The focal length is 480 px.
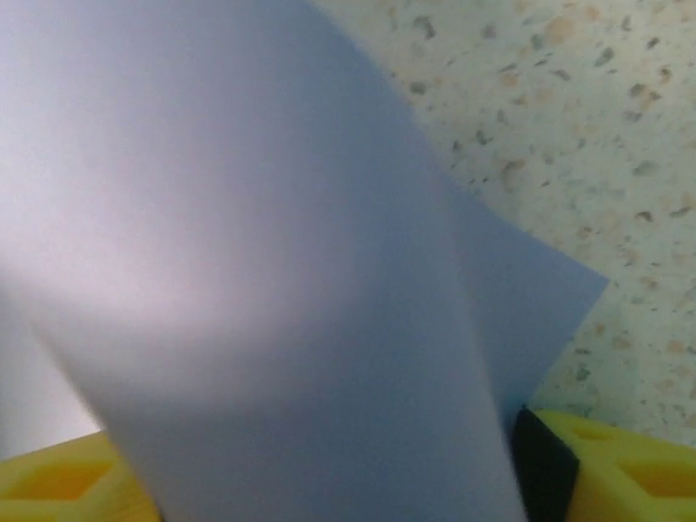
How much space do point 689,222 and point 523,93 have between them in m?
0.037

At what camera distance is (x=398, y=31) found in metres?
0.086

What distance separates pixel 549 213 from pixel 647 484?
46 mm

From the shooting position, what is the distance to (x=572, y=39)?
3.19 inches

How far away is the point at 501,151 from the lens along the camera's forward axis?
86mm

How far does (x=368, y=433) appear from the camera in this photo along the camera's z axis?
2.49 inches

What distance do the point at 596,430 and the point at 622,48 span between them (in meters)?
0.065

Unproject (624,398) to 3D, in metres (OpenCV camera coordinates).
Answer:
(0.052, 0.026, 0.089)

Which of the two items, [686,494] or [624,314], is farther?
[624,314]

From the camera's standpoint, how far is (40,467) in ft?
0.226

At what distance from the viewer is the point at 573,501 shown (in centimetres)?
6.8

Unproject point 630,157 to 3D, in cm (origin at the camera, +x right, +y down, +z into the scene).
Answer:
(5.0, -1.8, 8.2)

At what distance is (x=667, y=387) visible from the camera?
0.286ft

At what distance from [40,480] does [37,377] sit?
5.2cm

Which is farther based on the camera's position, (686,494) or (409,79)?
(409,79)

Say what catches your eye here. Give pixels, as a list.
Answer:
- paper (265, 264)

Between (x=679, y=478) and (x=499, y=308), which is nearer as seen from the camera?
(x=679, y=478)

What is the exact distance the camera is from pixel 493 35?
83 millimetres
